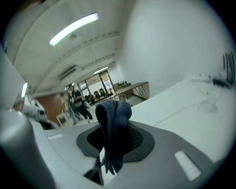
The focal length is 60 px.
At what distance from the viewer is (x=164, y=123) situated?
18.1 cm

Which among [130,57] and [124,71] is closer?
[130,57]

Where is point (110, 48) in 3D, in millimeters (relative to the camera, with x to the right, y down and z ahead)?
(-388, -2229, 2324)

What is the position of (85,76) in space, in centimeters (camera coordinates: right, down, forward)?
(-266.6, -136.6, 401.3)

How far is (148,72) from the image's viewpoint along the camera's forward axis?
1.21 meters

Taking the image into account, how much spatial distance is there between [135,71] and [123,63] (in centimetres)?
96.3

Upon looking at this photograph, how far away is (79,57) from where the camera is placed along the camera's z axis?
2.01 meters

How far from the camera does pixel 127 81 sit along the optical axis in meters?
2.92

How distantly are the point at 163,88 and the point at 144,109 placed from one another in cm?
94.0

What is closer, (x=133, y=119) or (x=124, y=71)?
(x=133, y=119)

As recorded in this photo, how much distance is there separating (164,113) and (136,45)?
1.56 meters

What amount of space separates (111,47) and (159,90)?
2.75 metres

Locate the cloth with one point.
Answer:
(113, 110)

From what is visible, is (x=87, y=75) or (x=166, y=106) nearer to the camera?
(x=166, y=106)

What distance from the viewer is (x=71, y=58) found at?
1.76m

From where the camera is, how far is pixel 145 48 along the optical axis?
90.8 cm

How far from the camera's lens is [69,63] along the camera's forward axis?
1912 millimetres

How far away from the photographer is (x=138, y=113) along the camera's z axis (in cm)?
34.0
